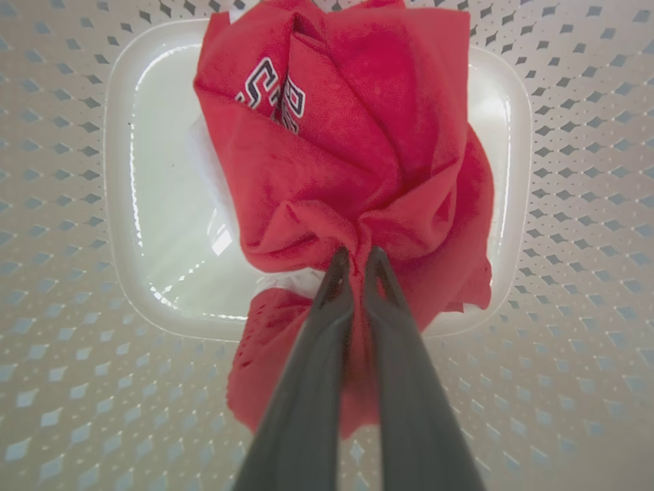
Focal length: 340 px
pixel of the white printed logo	(272,92)
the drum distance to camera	can't see any drum
